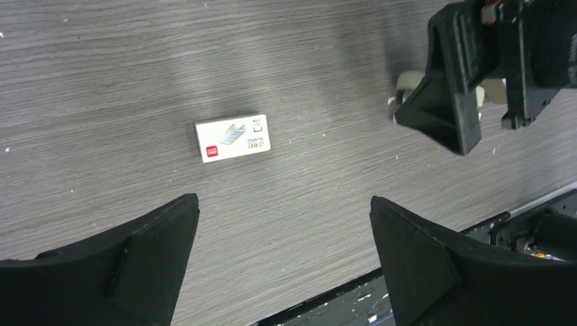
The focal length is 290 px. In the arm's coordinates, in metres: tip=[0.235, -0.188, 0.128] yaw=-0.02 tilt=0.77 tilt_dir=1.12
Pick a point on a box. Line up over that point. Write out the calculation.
Box: at (233, 137)
Going straight down, the gripper lands at: (234, 162)
Gap right in the image ≈ -0.003 m
Gap up in the image ≈ 0.023 m
Image right, in the arm's axes = (cos(yaw), sin(yaw)) = (cos(-0.02), sin(-0.02)) = (1.000, -0.020)
Image up, in the arm's axes = (-sin(yaw), cos(yaw)) = (0.020, 1.000)
Move = gap right × image right + gap up × image up = -0.003 × (1.000, -0.020) + 0.023 × (0.020, 1.000) = (-0.003, 0.023) m
New position = tip + move = (0.235, -0.188) + (-0.003, 0.023) = (0.232, -0.165) m
Distance to move = √((-0.003)² + 0.023²) = 0.023 m
Lined up before moving (within 0.02 m)? 0.023 ≥ 0.02, so no
